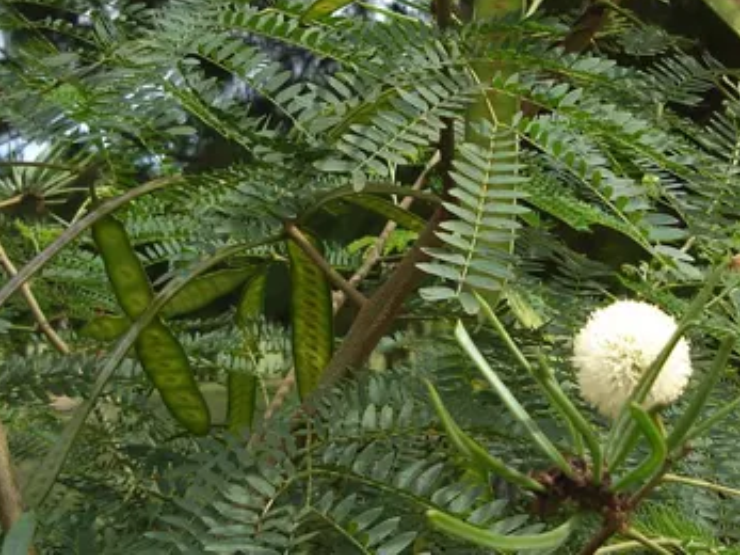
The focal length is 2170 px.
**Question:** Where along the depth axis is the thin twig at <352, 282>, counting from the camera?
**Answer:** I'd estimate 72.4cm.

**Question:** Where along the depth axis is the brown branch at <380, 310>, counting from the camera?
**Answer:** I'd estimate 60.0cm.

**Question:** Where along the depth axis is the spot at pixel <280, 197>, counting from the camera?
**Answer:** I'd estimate 57.0cm.

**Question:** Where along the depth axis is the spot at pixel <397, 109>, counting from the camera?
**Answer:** I'd estimate 55.0cm.

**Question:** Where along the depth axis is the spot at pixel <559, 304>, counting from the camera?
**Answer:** I'd estimate 61.6cm.

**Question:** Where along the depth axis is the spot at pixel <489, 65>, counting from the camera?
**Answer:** I'd estimate 56.4cm.

